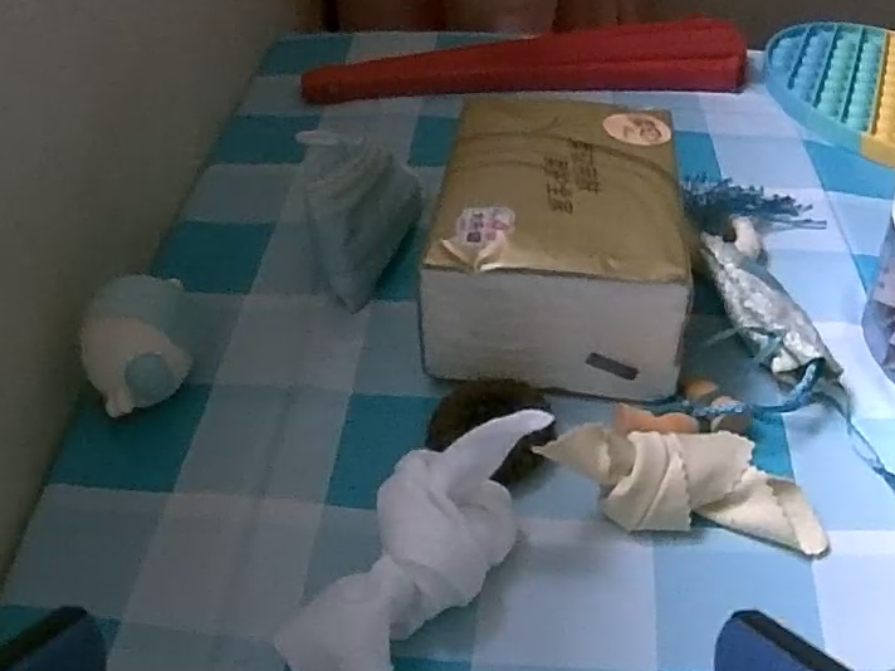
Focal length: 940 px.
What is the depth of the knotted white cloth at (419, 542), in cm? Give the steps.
Physical size: about 3.9 cm
Endpoints: (374, 510), (481, 588)
Size in pixels = sqrt((481 - 374)^2 + (588 - 510)^2) = 132 px
Distance from the camera = focal length * physical size / size in pixels = 940 * 3.9 / 132 = 27.8 cm
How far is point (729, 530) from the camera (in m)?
0.298
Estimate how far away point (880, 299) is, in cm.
34.9
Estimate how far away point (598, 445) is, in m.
0.290
